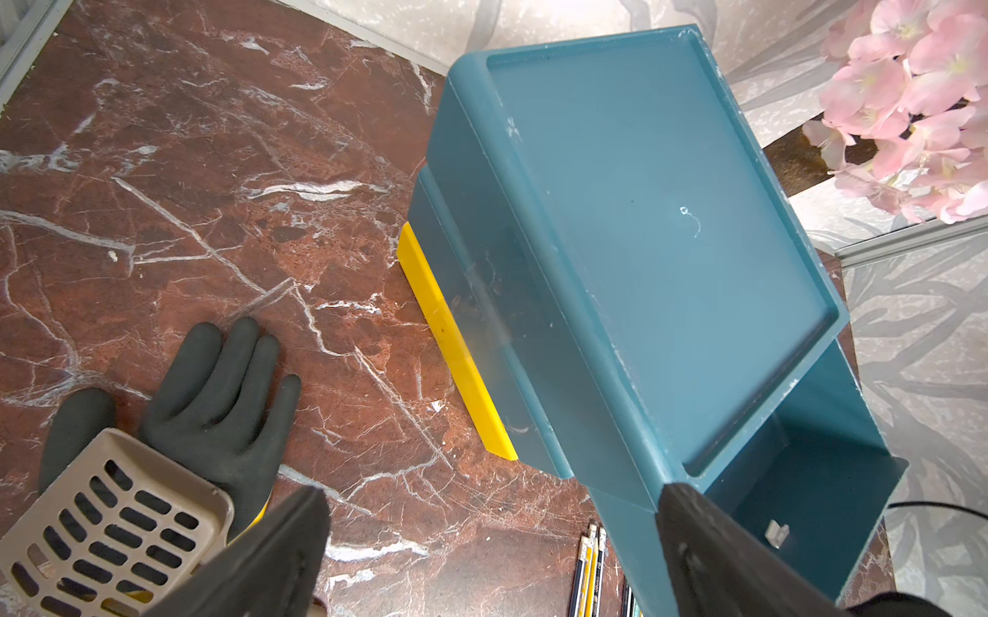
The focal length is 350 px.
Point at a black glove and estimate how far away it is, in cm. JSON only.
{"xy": [204, 422], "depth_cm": 24.8}
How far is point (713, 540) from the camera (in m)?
0.07
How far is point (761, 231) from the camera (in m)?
0.21
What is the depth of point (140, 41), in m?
0.31
